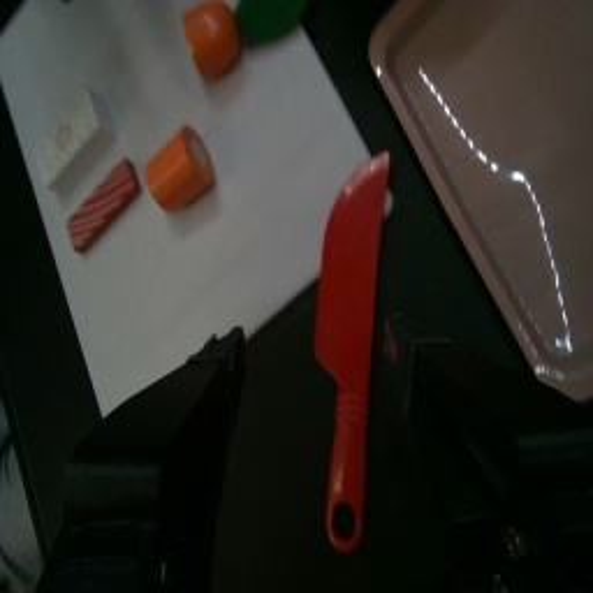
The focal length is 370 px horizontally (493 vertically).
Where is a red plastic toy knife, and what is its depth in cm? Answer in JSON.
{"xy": [350, 325], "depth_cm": 24.7}
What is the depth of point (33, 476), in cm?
33.3
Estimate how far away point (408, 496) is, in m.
0.229
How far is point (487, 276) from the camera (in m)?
0.218
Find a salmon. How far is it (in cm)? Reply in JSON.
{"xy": [103, 205], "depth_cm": 32.0}
